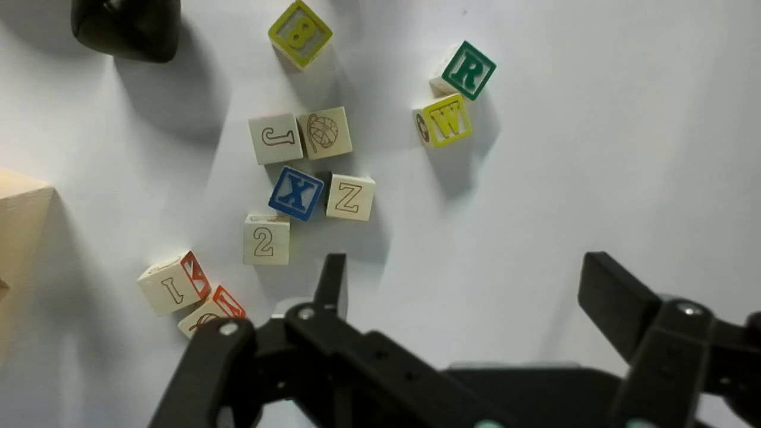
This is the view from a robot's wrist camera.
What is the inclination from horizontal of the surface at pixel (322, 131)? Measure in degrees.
1
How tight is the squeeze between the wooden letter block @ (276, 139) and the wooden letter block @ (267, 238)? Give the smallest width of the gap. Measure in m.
0.04
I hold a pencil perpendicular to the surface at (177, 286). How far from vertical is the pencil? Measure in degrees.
0
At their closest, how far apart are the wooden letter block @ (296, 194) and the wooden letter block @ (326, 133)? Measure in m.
0.01
